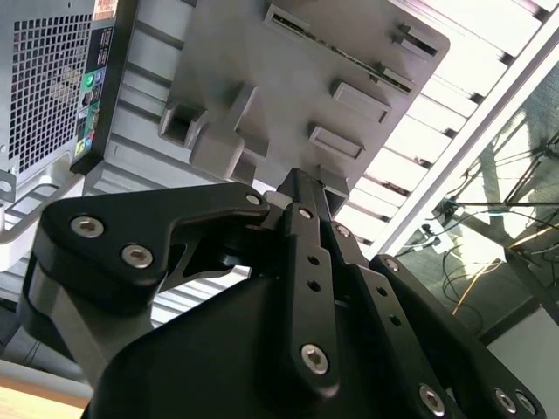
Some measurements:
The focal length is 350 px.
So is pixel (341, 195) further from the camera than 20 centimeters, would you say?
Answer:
Yes.
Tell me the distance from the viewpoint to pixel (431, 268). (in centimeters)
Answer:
Approx. 150.3 centimeters.
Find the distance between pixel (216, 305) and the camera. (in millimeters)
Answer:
Approx. 77 millimeters.
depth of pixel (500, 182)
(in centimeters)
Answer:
Approx. 128.9 centimeters.
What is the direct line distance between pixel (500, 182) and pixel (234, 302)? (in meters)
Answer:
Approx. 1.479 meters.
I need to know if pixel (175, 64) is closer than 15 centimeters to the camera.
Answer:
No.
